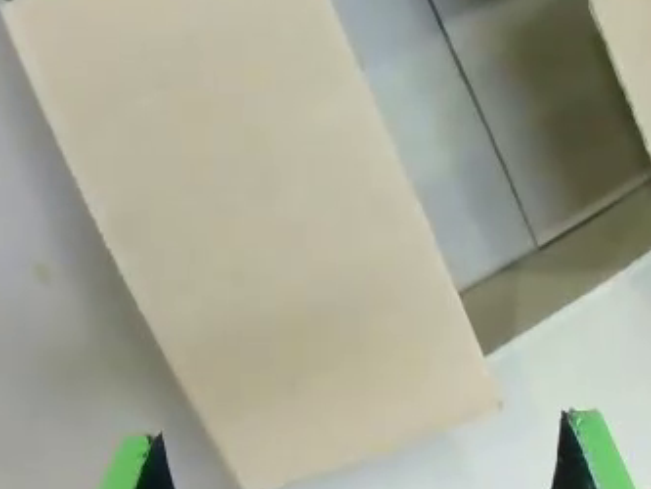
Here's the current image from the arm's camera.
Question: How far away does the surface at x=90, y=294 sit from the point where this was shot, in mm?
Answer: about 387 mm

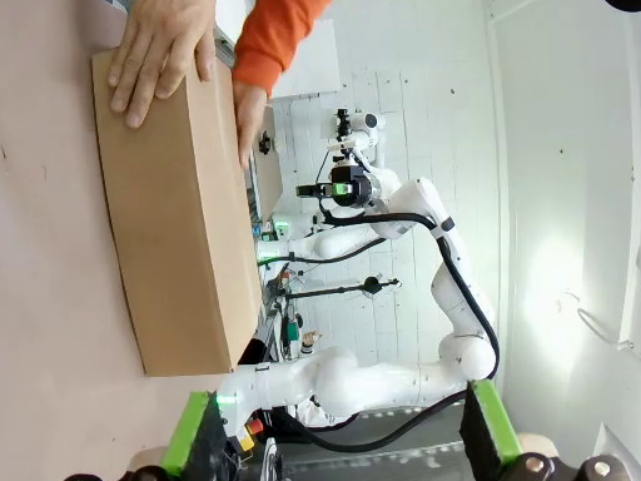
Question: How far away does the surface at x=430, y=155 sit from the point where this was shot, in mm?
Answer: about 3240 mm

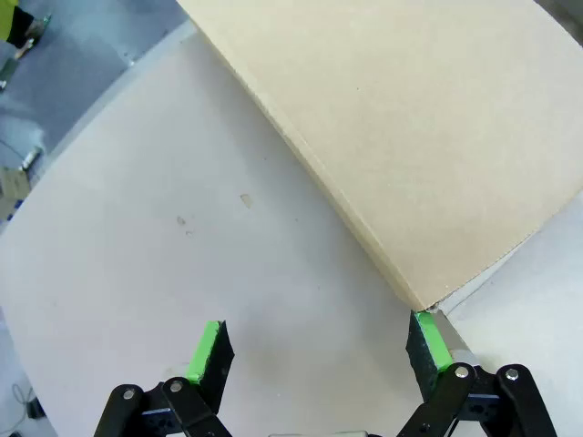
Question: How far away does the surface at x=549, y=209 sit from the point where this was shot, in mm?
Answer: about 97 mm

